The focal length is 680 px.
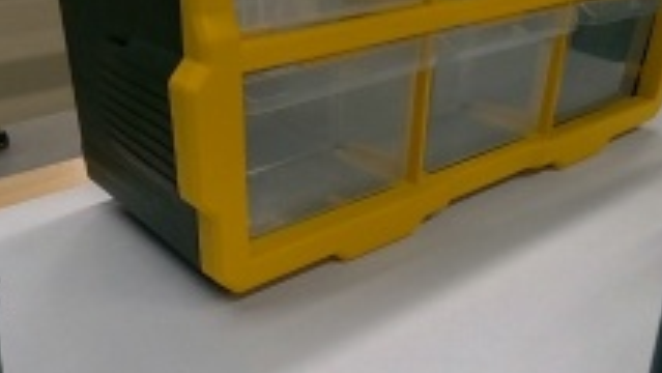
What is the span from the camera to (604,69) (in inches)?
19.23

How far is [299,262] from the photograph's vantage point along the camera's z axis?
1.067ft

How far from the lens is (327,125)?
329 mm

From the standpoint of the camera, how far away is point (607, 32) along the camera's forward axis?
0.475 m

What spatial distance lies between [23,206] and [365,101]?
8.58 inches

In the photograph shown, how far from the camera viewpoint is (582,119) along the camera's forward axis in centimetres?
47.8

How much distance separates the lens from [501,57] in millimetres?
407

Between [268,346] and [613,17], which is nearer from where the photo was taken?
[268,346]

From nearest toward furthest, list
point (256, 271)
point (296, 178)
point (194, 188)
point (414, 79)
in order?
point (194, 188) < point (256, 271) < point (296, 178) < point (414, 79)

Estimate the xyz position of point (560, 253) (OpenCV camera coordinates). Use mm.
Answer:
(119, 36, 368)

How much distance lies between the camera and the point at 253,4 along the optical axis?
0.274 m

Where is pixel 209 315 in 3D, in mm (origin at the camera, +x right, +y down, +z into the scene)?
(-56, 60, 303)

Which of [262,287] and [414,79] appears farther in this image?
[414,79]

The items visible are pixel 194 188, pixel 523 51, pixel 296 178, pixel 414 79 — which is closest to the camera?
pixel 194 188

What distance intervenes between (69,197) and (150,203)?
0.108 metres

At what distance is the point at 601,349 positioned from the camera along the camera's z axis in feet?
0.970

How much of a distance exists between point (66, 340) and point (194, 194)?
0.087 m

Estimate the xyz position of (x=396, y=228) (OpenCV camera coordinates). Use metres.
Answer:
(0.034, 0.023, 0.367)

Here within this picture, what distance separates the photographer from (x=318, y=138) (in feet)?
1.077

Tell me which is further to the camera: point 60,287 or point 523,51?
point 523,51

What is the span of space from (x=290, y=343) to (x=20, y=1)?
1184 mm

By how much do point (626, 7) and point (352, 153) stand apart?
220 mm

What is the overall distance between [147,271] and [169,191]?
0.052 meters
